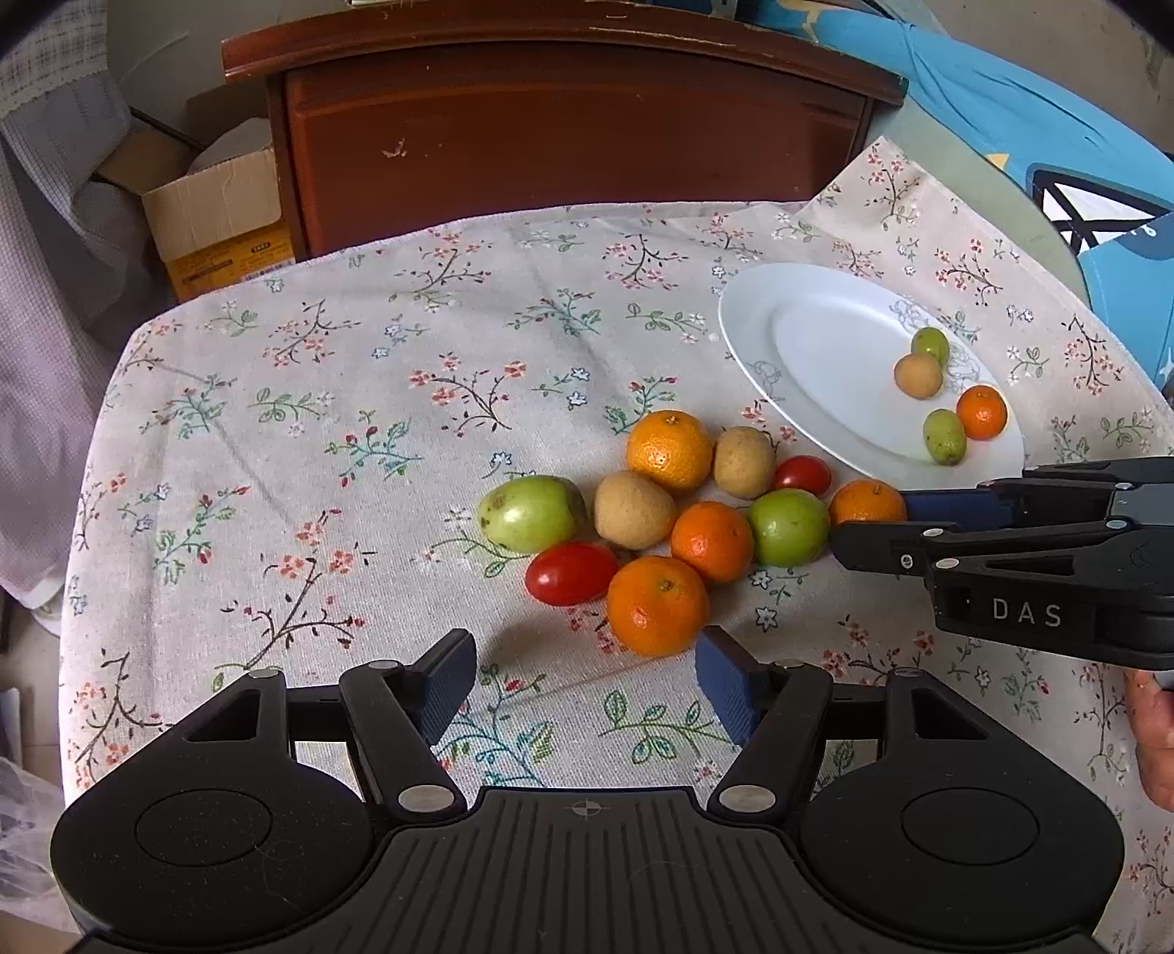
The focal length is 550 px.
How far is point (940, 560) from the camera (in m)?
0.142
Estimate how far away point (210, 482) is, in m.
0.199
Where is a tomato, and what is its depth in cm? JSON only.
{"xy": [571, 573], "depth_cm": 17.6}
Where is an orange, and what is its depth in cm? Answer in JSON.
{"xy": [866, 503], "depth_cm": 19.3}
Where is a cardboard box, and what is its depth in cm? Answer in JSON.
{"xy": [221, 221], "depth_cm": 33.4}
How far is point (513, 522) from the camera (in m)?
0.180
